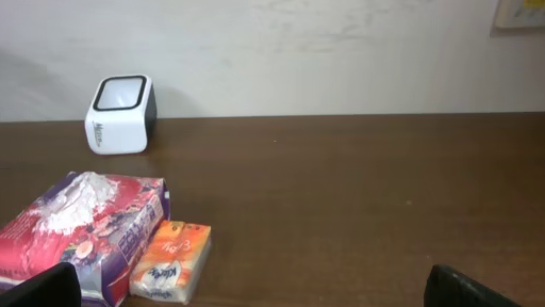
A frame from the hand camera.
Who's farther from the camera here, pixel 240,194 or pixel 234,141?
pixel 234,141
What distance separates pixel 191,244 from the camera? In cm, please. No need to be exact.
31
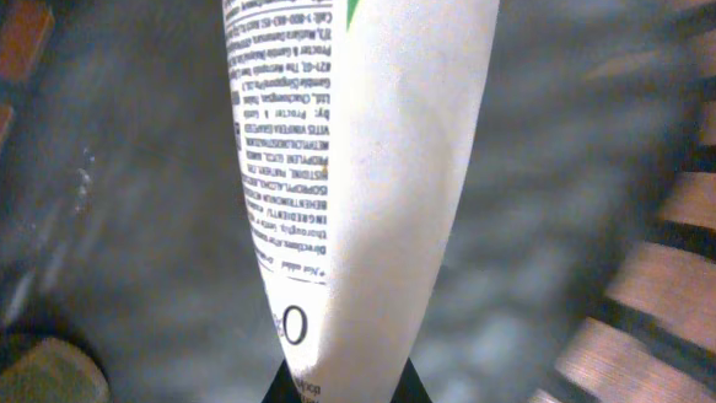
What distance separates pixel 128,55 from the camera? In cm, please. No need to be exact.
15
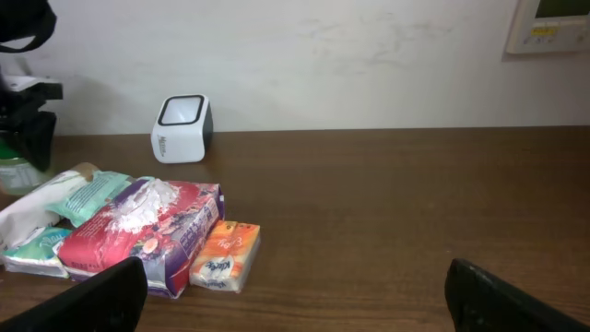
What distance separates pixel 46,192 from the camera? In cm, please. No need to be exact.
35
